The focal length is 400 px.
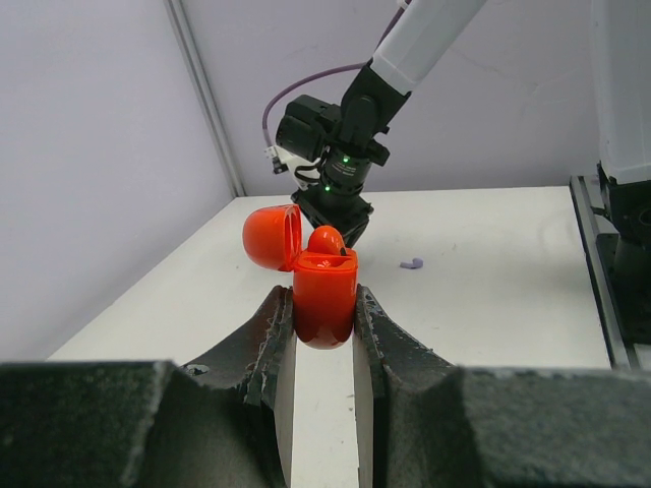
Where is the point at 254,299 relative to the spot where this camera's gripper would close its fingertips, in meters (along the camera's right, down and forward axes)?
(-0.106, 0.059, 0.445)

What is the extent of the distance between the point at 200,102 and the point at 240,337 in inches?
35.40

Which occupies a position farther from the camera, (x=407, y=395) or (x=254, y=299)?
(x=254, y=299)

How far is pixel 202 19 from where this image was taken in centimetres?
80.6

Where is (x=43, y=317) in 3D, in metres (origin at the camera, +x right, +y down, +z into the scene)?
(-0.423, 0.104, 0.590)

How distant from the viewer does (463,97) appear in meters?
0.710

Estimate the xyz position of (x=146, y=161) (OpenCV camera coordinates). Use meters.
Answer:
(-0.341, -0.166, 0.755)

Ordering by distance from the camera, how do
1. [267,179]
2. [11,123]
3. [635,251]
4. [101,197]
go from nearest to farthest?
[635,251]
[11,123]
[101,197]
[267,179]

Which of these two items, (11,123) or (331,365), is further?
(11,123)

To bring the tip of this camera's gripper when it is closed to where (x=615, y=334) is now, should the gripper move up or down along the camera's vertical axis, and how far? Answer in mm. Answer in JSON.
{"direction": "down", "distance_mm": 72}

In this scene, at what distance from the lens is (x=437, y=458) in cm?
3.9

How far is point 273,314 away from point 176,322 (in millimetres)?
526

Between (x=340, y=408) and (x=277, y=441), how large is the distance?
34.6 cm

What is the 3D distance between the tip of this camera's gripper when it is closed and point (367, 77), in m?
0.328

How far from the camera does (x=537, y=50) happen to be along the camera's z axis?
2.079 ft

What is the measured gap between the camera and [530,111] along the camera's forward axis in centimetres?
68.4

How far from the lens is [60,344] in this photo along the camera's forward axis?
0.612 m

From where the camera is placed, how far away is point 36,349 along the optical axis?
0.581m

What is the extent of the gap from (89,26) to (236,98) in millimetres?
301

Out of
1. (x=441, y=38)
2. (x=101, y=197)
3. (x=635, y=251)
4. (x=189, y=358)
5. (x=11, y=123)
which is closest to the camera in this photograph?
(x=441, y=38)

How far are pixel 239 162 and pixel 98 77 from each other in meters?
0.358

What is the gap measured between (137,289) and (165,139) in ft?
1.007

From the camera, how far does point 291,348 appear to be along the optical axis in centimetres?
10.9

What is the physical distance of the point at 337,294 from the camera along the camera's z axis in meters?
0.120

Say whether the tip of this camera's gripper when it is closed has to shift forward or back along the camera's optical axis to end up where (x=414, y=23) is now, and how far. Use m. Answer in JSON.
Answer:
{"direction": "forward", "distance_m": 0.219}

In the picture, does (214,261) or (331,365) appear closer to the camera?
(331,365)

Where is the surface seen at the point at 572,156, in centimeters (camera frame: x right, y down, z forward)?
(43.5, -16.3, 69.7)
